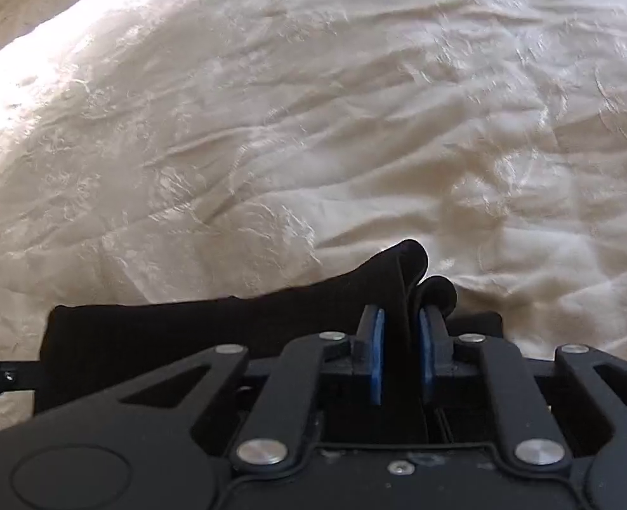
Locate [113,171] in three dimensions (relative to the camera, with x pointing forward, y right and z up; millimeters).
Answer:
(401, -185, 70)

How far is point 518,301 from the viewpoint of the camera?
20.5 centimetres

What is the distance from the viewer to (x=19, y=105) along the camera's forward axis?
0.674m

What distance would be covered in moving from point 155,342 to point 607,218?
0.236 metres

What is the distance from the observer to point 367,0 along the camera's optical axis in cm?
37.6

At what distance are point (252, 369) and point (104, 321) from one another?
197 millimetres

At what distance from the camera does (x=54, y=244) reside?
389 mm

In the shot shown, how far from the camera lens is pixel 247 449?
6.2cm

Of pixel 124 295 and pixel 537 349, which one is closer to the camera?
pixel 537 349

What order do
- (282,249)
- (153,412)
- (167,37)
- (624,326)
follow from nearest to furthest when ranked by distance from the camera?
(153,412)
(624,326)
(282,249)
(167,37)

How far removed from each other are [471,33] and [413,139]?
0.109 metres

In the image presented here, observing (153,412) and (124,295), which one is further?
(124,295)

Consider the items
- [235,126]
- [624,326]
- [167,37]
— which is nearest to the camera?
[624,326]

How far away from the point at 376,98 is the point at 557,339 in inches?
7.91

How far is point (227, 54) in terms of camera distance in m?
0.426

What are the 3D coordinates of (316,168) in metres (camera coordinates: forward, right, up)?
(0.299, 0.002, 0.055)

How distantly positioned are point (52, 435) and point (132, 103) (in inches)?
18.62

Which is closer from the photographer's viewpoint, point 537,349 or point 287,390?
point 287,390

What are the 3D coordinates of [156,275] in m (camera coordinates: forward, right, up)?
(0.313, -0.108, -0.016)

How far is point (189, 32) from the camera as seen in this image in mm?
504

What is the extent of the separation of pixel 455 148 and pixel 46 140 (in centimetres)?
51.0

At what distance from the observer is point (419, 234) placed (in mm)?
247

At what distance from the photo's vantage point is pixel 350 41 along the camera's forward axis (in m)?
0.351
